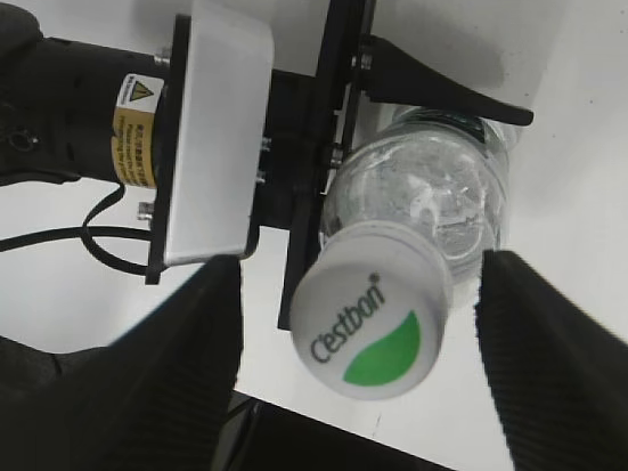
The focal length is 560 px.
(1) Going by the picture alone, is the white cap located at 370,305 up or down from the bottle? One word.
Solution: Down
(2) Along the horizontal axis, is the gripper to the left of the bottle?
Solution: Yep
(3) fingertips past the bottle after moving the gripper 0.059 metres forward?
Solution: Yep
